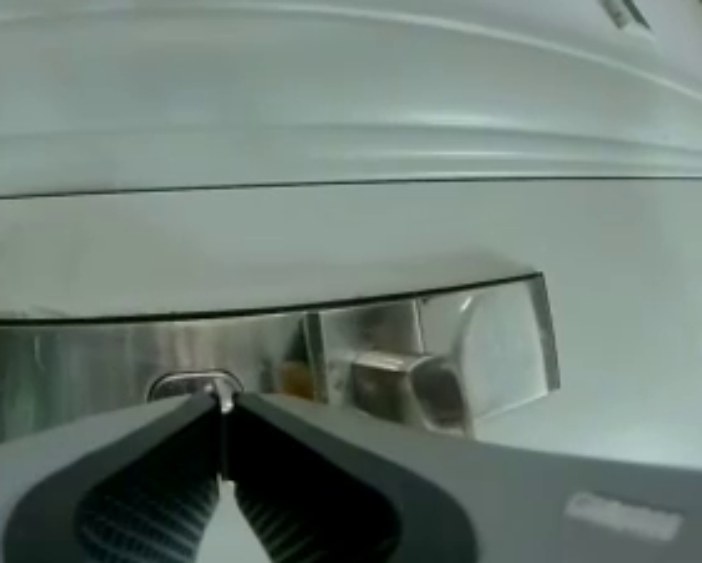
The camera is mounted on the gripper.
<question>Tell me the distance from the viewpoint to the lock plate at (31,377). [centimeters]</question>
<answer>10.6 cm.</answer>
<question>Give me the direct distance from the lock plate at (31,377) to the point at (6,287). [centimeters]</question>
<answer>3.7 cm.</answer>
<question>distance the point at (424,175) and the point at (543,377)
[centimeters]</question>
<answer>13.3 cm.</answer>
